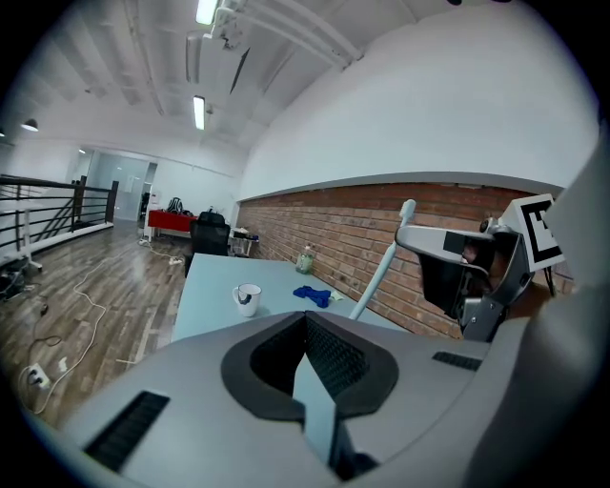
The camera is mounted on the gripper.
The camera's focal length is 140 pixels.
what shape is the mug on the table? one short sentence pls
The mug is roughly cylindrical with a handle on the side.

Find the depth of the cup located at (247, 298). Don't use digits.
Forty-three centimetres.

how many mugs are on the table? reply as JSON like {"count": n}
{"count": 1}

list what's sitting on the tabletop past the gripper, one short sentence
There's a white mug, a clear bottle with a greenish look, and a crumpled dark blue cloth-like item.

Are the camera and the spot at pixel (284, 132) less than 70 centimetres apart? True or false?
False.

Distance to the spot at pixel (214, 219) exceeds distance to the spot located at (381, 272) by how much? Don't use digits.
One hundred forty-eight centimetres.

